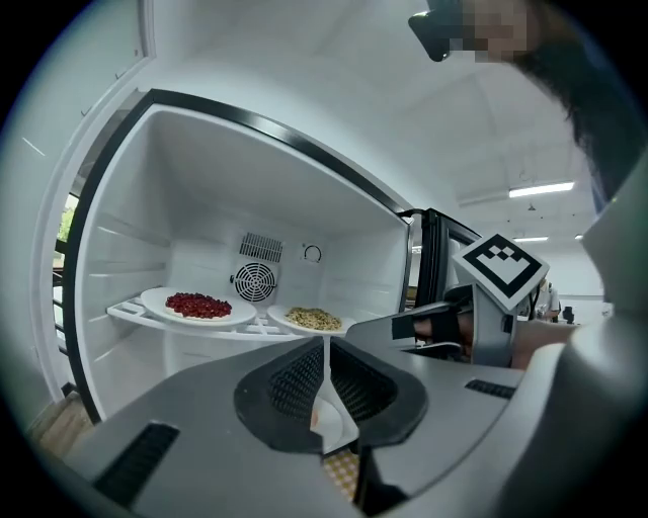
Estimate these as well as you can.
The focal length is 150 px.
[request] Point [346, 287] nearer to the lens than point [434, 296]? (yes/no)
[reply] no
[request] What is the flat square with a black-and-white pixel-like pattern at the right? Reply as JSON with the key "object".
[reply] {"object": "fiducial marker"}
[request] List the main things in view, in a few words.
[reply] Open fridge, shelf, two plates of food, spoon, gripper, person
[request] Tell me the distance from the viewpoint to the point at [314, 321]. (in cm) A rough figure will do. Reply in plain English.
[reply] 21 cm.
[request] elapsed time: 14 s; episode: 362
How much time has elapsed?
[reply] 14 s
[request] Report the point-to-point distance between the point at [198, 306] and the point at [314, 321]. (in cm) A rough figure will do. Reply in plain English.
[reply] Close to 16 cm.
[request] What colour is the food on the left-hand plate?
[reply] The food on the left-hand plate is dark red.
